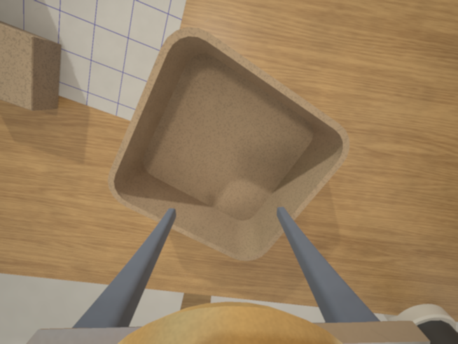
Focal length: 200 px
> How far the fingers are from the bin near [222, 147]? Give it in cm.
~12 centimetres
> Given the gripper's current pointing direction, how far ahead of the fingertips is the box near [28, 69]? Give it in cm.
~9 centimetres
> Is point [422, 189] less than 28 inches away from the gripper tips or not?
Yes
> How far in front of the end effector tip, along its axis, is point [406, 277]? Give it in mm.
~130 millimetres
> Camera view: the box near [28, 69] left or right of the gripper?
Left
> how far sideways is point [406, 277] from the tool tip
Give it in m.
Right by 0.29 metres
